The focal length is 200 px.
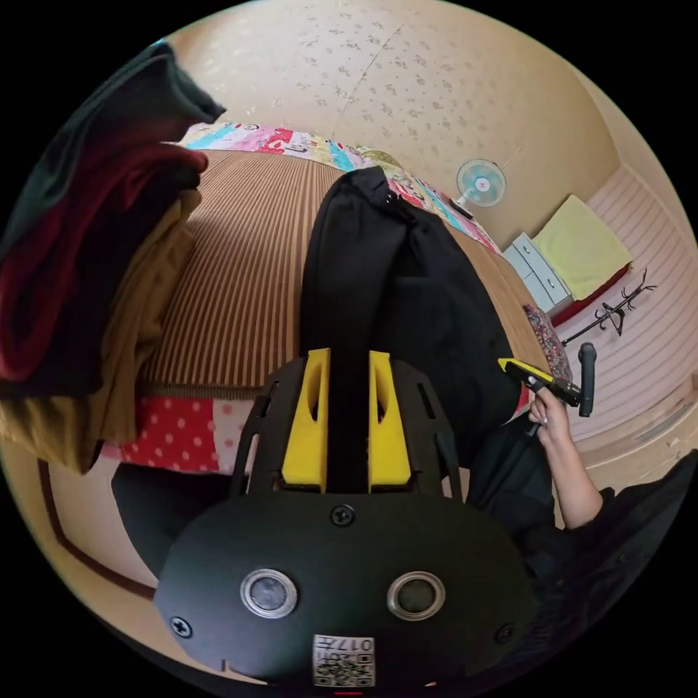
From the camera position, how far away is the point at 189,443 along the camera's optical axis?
0.525 feet

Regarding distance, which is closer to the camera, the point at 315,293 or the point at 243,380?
the point at 243,380

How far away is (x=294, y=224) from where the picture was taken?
1.144 feet

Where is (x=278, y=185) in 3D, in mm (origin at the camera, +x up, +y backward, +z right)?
(458, -409, -196)

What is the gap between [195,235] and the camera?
253 millimetres

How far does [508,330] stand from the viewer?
58.3 cm

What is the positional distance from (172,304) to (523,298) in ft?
4.590

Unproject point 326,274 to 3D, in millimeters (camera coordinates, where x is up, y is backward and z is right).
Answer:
(125, -295, -39)

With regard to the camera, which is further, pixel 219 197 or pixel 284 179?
pixel 284 179

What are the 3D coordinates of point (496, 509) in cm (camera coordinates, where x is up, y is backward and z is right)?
(-35.4, -32.3, 33.7)

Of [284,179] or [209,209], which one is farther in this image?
[284,179]

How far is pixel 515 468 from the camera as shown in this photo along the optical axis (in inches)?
14.70

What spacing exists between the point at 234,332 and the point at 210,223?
25.9cm

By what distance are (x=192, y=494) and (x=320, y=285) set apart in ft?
1.040

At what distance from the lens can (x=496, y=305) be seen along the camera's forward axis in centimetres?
63.6

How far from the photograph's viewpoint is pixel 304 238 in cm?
34.0

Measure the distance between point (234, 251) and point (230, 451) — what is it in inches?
11.26

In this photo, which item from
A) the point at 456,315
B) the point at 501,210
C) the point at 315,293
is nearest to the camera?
the point at 315,293

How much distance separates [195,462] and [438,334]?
0.404 metres

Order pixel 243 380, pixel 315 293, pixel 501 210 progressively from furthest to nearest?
pixel 501 210, pixel 315 293, pixel 243 380

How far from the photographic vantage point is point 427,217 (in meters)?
0.623

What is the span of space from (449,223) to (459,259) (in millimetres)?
585

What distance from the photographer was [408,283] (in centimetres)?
37.0
